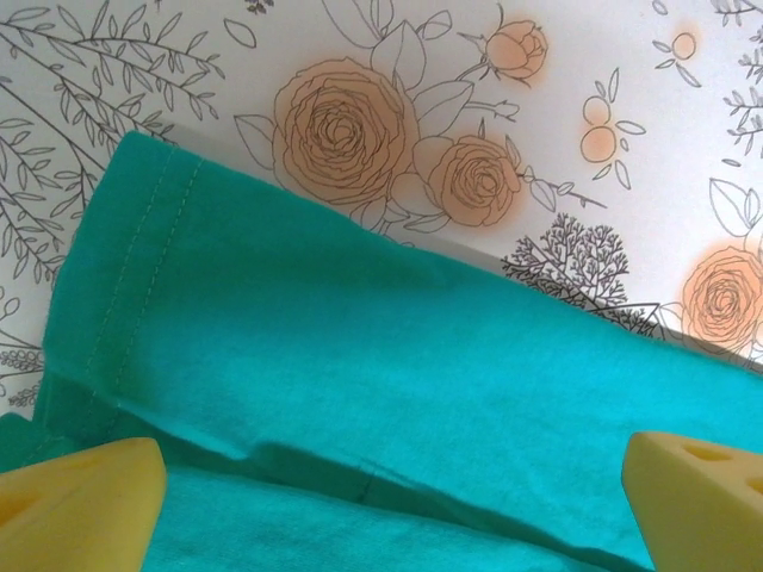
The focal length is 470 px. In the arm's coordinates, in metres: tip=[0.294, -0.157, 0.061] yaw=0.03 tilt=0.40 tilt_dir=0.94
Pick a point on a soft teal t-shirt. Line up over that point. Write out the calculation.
Soft teal t-shirt: pixel (361, 402)
Where the gripper would land: (357, 389)
Offset right in the picture ≈ 0.001 m
Offset up in the picture ≈ -0.004 m
Picture right, in the arm's axes = (cos(yaw), sin(yaw)) = (cos(0.03), sin(0.03)) = (1.000, 0.030)
Picture up, in the arm's axes = (-sin(yaw), cos(yaw)) = (-0.030, 1.000)
Move = offset right * picture right + offset up * picture up = 0.001 * (1.000, 0.030) + (-0.004) * (-0.030, 1.000) = (0.001, -0.004) m
Target = tip + move = (0.294, -0.157) + (0.001, -0.004) = (0.295, -0.161) m
Distance to move = sqrt(0.001^2 + (-0.004)^2) = 0.004 m
Lined up already (within 0.02 m)? 0.004 < 0.02, so yes
